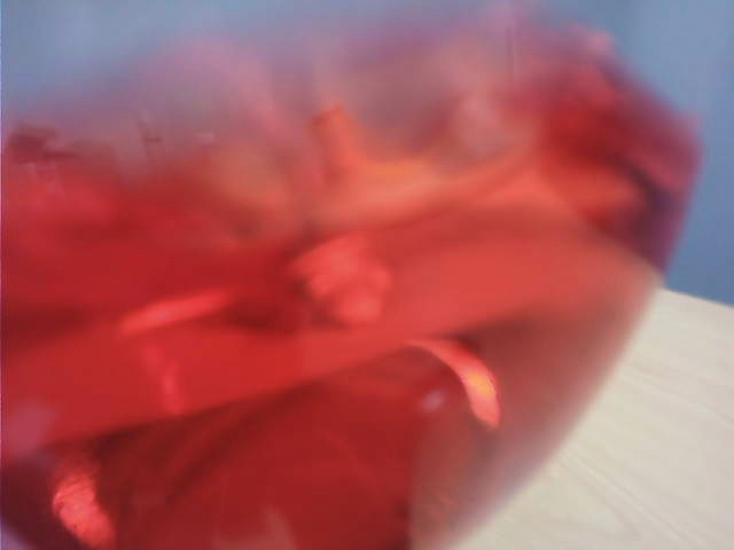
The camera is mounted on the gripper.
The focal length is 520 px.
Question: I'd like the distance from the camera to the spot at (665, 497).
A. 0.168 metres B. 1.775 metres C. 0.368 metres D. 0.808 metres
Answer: C

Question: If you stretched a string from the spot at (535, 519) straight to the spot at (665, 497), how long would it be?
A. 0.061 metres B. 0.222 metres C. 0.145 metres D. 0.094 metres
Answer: D

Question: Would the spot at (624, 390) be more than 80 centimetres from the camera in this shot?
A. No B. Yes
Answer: A

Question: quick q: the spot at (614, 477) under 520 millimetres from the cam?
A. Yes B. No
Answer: A

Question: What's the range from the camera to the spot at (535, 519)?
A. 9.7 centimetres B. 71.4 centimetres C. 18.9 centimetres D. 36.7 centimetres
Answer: D

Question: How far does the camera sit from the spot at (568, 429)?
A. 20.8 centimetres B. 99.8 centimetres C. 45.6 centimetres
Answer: C

